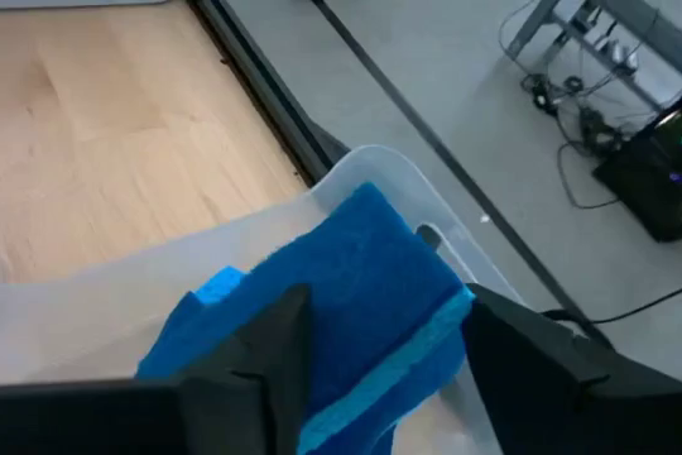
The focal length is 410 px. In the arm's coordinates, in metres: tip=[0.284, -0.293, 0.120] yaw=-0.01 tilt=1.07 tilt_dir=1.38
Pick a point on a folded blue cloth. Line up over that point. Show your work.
Folded blue cloth: at (351, 285)
Spot straight below the gripper: (392, 299)
Gap right in the image ~ -0.015 m
Gap up in the image ~ -0.004 m
Image right, in the arm's axes = (cos(yaw), sin(yaw)) = (cos(-0.01), sin(-0.01)) = (1.000, -0.010)
Image up, in the arm's axes = (-sin(yaw), cos(yaw)) = (0.010, 1.000)
Move = gap right * image right + gap up * image up = -0.015 * (1.000, -0.010) + (-0.004) * (0.010, 1.000) = (-0.015, -0.004) m
Goal = tip + move = (0.284, -0.293) + (-0.015, -0.004) = (0.269, -0.297) m
Length of the move = sqrt((-0.015)**2 + (-0.004)**2) = 0.016 m
Lined up to begin with (within 0.02 m)? 0.016 < 0.02, so yes
